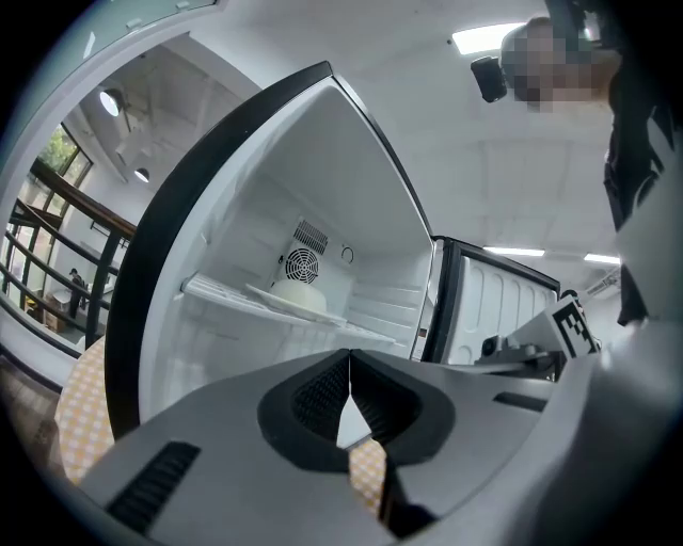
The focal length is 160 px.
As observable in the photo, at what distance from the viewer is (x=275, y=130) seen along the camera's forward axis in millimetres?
92

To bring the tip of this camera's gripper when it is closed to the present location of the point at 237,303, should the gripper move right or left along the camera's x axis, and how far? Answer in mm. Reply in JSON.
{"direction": "left", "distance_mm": 95}

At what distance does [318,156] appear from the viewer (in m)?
0.213

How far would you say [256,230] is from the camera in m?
0.269

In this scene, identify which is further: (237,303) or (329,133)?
(329,133)

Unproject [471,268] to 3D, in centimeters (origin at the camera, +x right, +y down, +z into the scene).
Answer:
(29.3, -0.9, 31.5)

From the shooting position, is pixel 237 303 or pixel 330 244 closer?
pixel 237 303

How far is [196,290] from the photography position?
0.306 ft

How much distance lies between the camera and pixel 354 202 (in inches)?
11.68

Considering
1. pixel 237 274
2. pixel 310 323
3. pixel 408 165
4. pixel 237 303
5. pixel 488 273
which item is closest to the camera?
pixel 237 303

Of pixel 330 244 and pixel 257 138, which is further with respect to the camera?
pixel 330 244

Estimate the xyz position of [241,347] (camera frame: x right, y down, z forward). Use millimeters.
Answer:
(-191, 141, 257)

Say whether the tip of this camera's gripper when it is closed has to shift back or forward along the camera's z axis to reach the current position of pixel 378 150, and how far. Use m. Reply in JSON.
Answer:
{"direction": "forward", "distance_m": 0.075}

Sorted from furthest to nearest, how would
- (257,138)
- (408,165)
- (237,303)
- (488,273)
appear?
(488,273)
(408,165)
(237,303)
(257,138)

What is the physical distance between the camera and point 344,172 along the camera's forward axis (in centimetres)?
23.4

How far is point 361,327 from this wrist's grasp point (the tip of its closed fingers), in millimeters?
293

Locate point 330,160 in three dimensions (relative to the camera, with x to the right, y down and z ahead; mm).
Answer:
(-20, -171, 217)

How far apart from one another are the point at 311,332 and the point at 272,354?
10.4 centimetres

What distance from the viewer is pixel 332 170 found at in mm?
235

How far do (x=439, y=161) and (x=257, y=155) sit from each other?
9.41 inches

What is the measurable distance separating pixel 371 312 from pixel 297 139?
0.379 m

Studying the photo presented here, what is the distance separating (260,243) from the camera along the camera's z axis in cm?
27.7

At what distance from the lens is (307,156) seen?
8.55 inches

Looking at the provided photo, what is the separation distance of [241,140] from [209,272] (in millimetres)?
228

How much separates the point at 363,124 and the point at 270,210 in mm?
218

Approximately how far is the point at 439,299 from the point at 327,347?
0.303m

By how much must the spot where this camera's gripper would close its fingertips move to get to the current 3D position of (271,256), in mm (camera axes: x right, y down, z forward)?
(-146, -84, 184)
